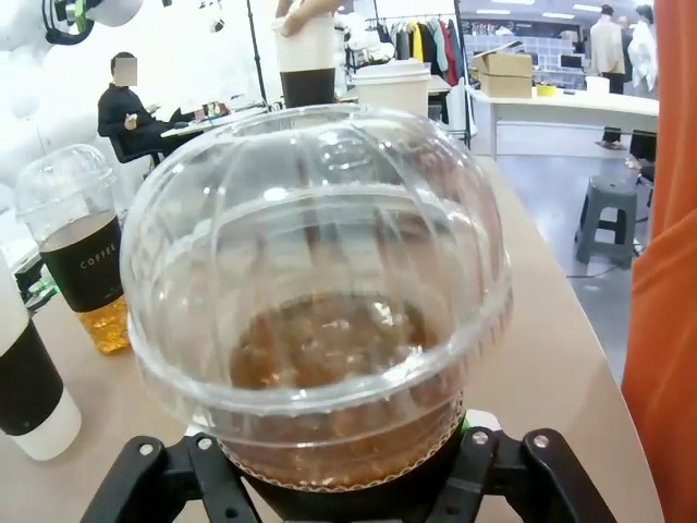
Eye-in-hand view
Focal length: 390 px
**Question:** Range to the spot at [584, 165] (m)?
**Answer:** Approx. 3.264 metres.

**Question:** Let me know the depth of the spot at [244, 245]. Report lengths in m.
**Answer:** Approx. 0.075 metres.

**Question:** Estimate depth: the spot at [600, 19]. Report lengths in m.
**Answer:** Approx. 3.299 metres.

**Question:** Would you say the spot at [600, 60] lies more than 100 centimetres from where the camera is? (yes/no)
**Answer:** Yes.

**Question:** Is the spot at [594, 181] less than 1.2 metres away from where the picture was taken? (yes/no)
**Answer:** No.

